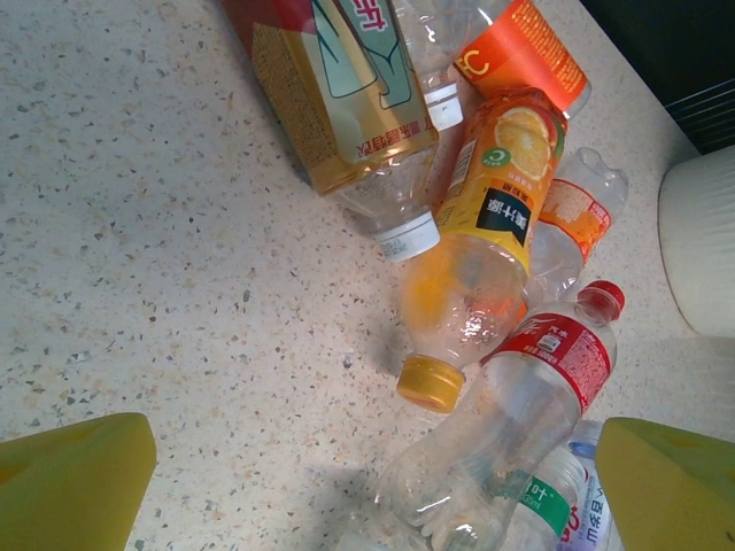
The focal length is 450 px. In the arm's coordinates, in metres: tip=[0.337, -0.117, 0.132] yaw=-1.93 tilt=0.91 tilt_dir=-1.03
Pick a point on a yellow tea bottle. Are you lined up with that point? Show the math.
Yellow tea bottle: at (334, 103)
Where the gripper would land if lowered straight down: (195, 399)
Error right in the picture ≈ 0.030 m
Error up in the picture ≈ 0.120 m
Picture right, in the arm's axes = (cos(yaw), sin(yaw)) = (cos(-1.93), sin(-1.93)) = (-0.352, -0.936)
Picture up, in the arm's axes = (-sin(yaw), cos(yaw)) = (0.936, -0.352)
Move = error right * picture right + error up * picture up = 0.030 * (-0.352, -0.936) + 0.120 * (0.936, -0.352) = (0.102, -0.070) m
Target = tip + move = (0.337, -0.117) + (0.102, -0.070) = (0.439, -0.187) m
Distance to move = sqrt(0.102^2 + (-0.070)^2) = 0.124 m
Lined up (within 0.02 m)? 0.124 >= 0.02, so no
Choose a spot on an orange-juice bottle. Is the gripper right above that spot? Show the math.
Orange-juice bottle: at (482, 254)
Where the gripper would land if lowered straight down: (195, 399)
Error right in the picture ≈ 0.116 m
Error up in the picture ≈ 0.068 m
Picture right, in the arm's axes = (cos(yaw), sin(yaw)) = (cos(-1.93), sin(-1.93)) = (-0.352, -0.936)
Picture up, in the arm's axes = (-sin(yaw), cos(yaw)) = (0.936, -0.352)
Move = error right * picture right + error up * picture up = 0.116 * (-0.352, -0.936) + 0.068 * (0.936, -0.352) = (0.023, -0.133) m
Target = tip + move = (0.337, -0.117) + (0.023, -0.133) = (0.360, -0.250) m
Distance to move = sqrt(0.023^2 + (-0.133)^2) = 0.135 m
Lined up (within 0.02 m)? 0.135 >= 0.02, so no
